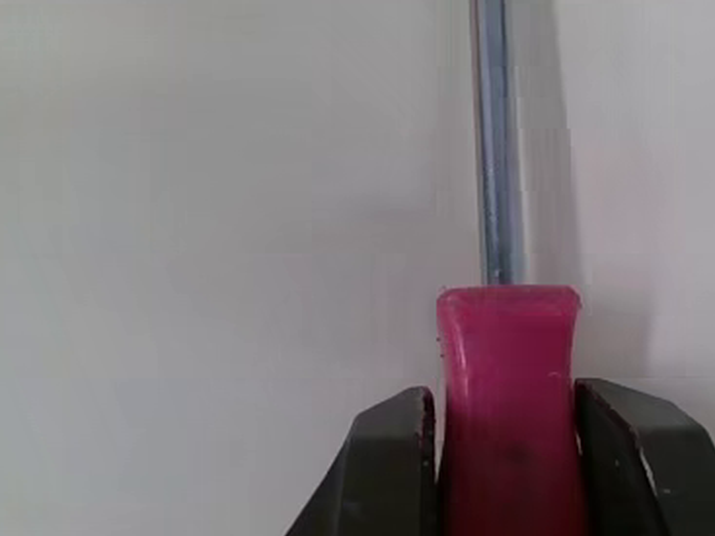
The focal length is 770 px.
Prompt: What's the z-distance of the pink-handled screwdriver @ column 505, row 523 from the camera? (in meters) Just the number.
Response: 0.081

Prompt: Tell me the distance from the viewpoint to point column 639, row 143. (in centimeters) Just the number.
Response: 10.9

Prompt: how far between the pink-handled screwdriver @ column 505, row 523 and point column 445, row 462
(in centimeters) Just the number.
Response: 1.0

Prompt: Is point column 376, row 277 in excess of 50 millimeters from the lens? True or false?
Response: True.

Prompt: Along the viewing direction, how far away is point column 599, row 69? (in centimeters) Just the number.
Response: 11.1

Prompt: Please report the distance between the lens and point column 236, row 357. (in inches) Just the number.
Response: 4.4

